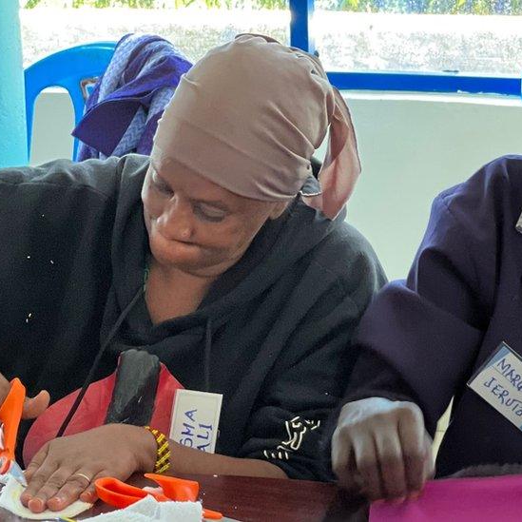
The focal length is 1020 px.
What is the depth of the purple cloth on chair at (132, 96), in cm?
225.8
